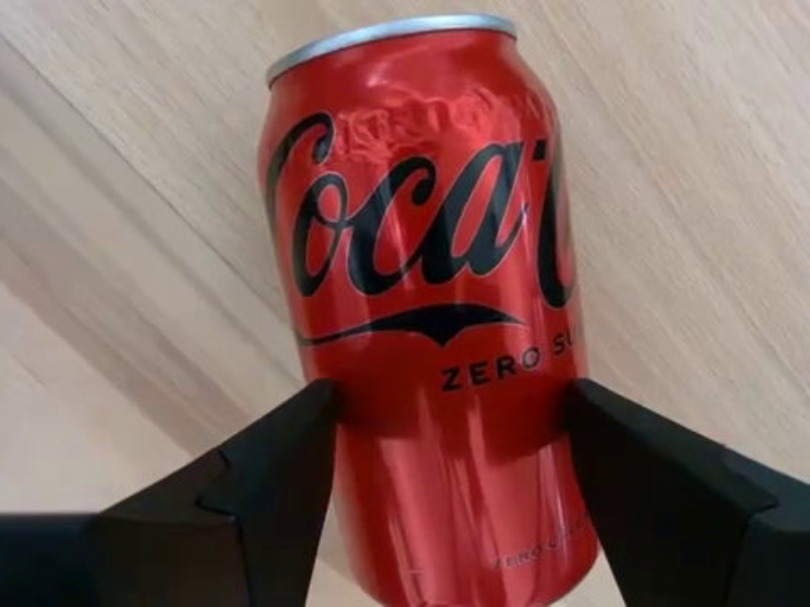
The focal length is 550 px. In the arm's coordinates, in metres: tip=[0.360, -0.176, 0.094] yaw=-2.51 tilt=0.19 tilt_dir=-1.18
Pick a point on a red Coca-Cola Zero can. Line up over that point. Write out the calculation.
Red Coca-Cola Zero can: at (427, 321)
Where the gripper would land: (459, 399)
Error right in the image ≈ -0.007 m
Error up in the image ≈ 0.016 m
Image right, in the arm's axes = (cos(yaw), sin(yaw)) = (cos(-2.51), sin(-2.51)) = (-0.807, -0.590)
Image up, in the arm's axes = (-sin(yaw), cos(yaw)) = (0.590, -0.807)
Move = error right × image right + error up × image up = -0.007 × (-0.807, -0.590) + 0.016 × (0.590, -0.807) = (0.015, -0.009) m
Goal = tip + move = (0.360, -0.176) + (0.015, -0.009) = (0.375, -0.185) m
Distance to move = √(0.015² + (-0.009)²) = 0.017 m
Already lined up (within 0.02 m)? 0.017 < 0.02, so yes
